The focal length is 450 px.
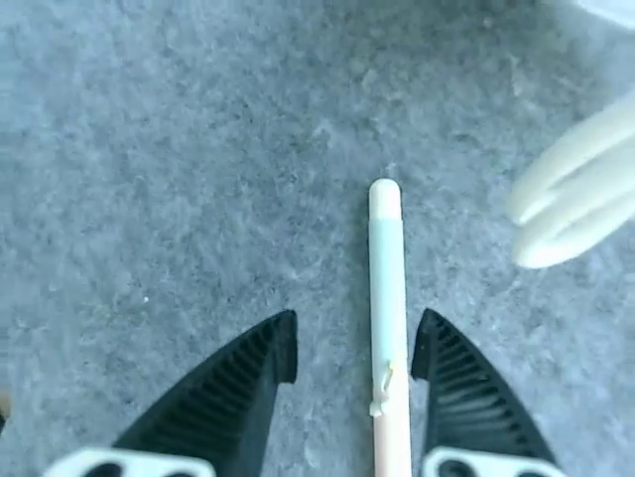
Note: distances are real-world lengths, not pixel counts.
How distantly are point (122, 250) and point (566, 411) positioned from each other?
16.8cm

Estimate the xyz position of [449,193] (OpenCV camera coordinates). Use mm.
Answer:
(45, -17, 166)

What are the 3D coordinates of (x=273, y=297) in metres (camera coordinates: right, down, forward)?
(-0.020, 0.021, 0.160)

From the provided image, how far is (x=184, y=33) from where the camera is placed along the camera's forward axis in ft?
0.556

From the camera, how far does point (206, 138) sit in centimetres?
16.5

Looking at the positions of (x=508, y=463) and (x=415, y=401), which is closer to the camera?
(x=508, y=463)

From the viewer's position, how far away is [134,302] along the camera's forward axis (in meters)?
0.159

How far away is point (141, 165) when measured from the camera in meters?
0.164

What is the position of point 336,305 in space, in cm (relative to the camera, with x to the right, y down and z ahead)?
(0.3, 2.4, 16.1)

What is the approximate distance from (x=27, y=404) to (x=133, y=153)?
0.095 m

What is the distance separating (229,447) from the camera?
81 mm

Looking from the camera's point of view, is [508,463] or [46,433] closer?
[508,463]

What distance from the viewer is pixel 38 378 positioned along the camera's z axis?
0.509ft

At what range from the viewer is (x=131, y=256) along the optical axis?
6.31 inches

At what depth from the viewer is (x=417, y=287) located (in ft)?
0.533

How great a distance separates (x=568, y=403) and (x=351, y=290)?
0.086 metres

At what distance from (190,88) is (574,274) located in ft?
0.516

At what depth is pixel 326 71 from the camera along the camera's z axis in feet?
0.556

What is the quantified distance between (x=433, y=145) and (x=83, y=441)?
16.2 cm

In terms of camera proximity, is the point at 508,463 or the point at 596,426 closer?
the point at 508,463

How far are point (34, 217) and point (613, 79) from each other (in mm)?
222
